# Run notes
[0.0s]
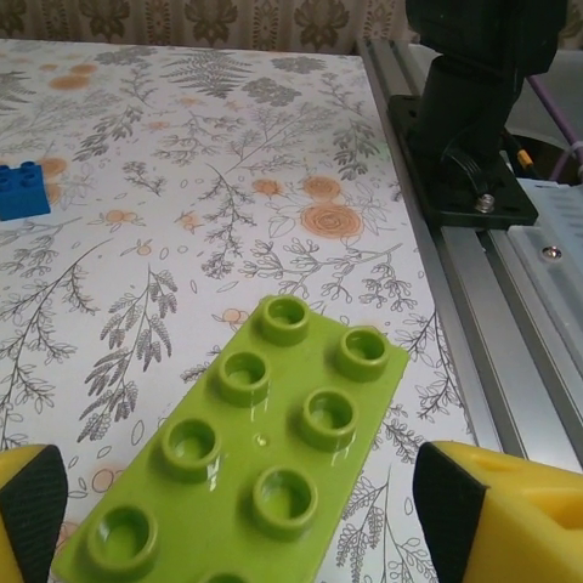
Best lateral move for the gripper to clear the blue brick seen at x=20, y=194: right.
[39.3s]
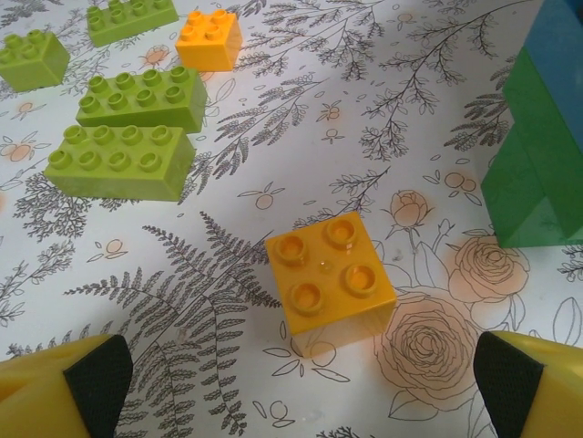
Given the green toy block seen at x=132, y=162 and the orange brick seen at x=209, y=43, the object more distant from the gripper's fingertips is the orange brick.
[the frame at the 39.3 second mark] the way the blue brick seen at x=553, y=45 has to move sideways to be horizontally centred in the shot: left.
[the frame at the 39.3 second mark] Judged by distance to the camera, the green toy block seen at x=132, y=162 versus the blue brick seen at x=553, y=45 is farther.
